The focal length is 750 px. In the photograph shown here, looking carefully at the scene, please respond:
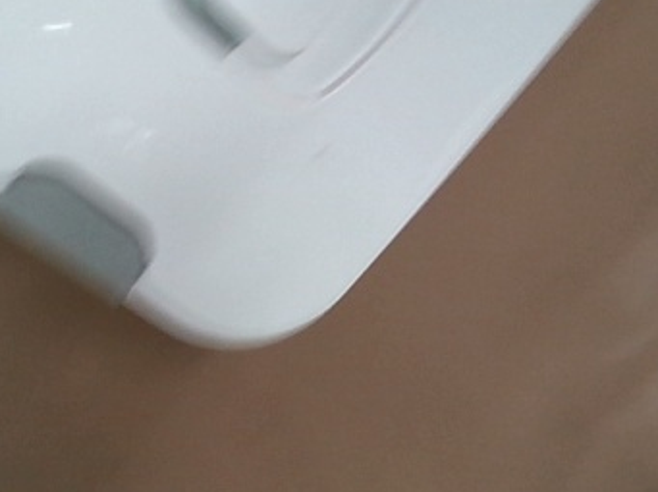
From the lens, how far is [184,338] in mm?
499

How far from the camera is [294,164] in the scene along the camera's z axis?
0.329 meters

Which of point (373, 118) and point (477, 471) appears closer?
point (373, 118)

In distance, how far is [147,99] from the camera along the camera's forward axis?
29.9 cm

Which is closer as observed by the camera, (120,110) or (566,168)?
(120,110)

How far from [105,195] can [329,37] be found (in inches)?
4.54

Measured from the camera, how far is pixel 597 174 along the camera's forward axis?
58.1cm

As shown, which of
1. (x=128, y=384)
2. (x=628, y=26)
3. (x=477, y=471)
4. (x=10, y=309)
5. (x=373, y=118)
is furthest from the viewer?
(x=477, y=471)

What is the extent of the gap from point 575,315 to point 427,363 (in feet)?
0.444

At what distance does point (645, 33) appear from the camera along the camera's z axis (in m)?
0.560

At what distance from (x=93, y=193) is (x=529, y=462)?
480 millimetres

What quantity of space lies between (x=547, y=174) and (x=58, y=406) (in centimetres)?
38.3

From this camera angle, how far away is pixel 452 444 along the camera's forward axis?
0.607 metres

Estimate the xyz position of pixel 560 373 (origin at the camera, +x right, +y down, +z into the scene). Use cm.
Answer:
(19.2, 10.6, 62.5)

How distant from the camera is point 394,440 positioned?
585mm

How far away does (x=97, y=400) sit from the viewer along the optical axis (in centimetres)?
48.9

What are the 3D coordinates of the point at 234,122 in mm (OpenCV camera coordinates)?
(-40, -52, 315)

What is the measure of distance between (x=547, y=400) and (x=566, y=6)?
368 millimetres

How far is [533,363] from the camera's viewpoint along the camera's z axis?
61.2cm

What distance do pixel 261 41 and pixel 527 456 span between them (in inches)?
18.37

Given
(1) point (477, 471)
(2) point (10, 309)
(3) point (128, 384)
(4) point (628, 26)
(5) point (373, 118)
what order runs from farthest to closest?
(1) point (477, 471)
(4) point (628, 26)
(3) point (128, 384)
(2) point (10, 309)
(5) point (373, 118)

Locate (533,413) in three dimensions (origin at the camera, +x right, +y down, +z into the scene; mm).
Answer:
(171, 141, 628)
